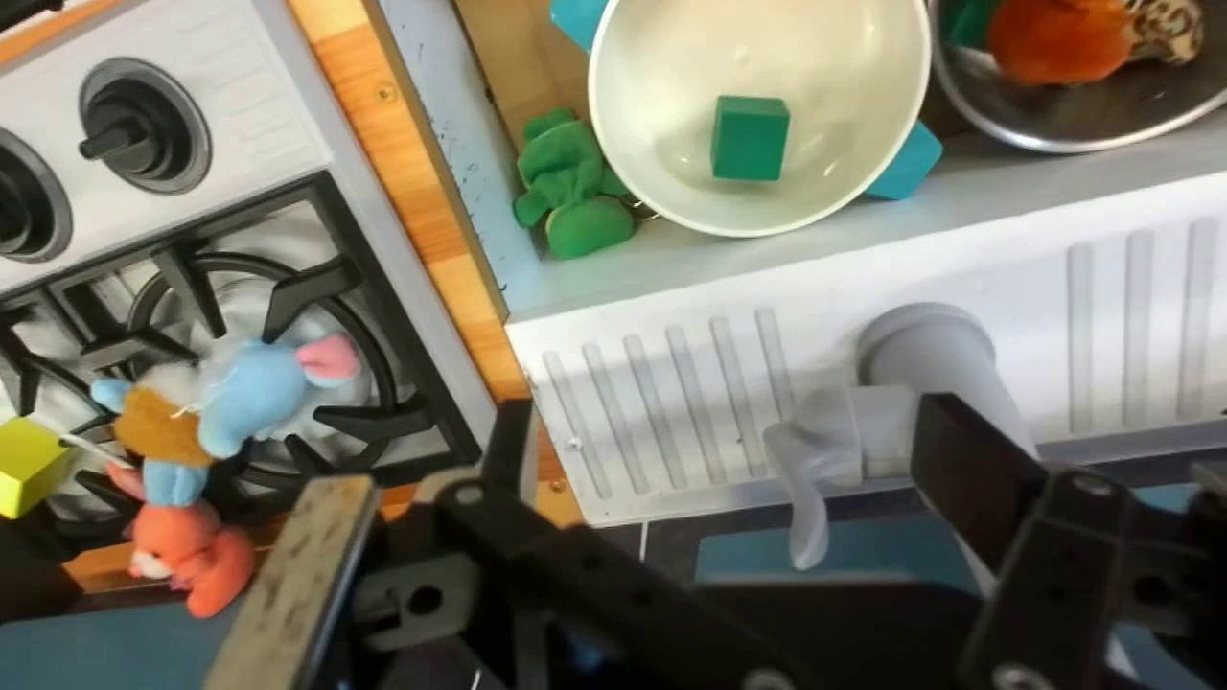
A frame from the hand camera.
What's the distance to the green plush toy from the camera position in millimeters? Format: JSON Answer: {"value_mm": 333}
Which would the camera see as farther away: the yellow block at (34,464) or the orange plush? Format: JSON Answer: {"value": "yellow block"}
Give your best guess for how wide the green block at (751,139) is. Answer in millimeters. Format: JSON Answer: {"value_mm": 31}
